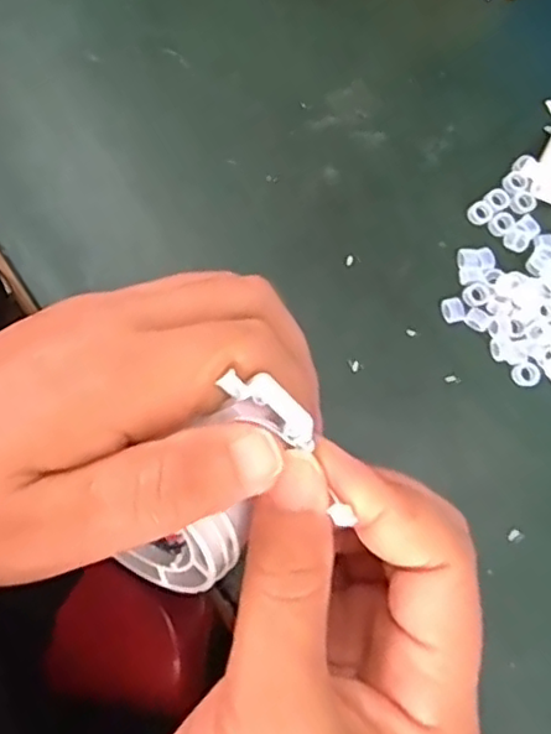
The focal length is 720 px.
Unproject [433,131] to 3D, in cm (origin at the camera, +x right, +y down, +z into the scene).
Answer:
(6.7, -10.0, 29.4)

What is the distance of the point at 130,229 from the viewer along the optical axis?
27.7cm

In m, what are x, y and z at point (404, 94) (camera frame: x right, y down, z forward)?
(0.055, -0.117, 0.295)

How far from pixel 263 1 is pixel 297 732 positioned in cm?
26.1

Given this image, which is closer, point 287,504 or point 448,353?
point 287,504

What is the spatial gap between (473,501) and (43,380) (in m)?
0.168

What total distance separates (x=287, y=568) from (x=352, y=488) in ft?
0.085

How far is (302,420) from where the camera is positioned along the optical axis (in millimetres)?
193

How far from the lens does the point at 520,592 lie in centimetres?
28.1

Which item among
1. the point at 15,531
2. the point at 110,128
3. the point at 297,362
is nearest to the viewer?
the point at 15,531

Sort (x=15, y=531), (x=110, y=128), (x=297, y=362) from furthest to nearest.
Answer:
(x=110, y=128) > (x=297, y=362) > (x=15, y=531)

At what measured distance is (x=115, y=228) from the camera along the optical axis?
0.904 ft

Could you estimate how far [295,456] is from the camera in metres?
0.194

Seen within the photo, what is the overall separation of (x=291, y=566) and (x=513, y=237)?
168 mm

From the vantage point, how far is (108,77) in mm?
273

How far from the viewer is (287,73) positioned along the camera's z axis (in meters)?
0.286

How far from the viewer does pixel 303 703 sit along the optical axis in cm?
18.2

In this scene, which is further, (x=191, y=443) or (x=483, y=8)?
(x=483, y=8)

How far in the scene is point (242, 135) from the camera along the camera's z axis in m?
0.283

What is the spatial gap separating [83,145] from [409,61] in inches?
5.66

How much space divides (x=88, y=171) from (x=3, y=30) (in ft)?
0.228

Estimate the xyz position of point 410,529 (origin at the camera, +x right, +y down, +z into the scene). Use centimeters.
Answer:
(3.4, 3.9, 19.7)

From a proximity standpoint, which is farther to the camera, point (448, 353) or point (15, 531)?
point (448, 353)
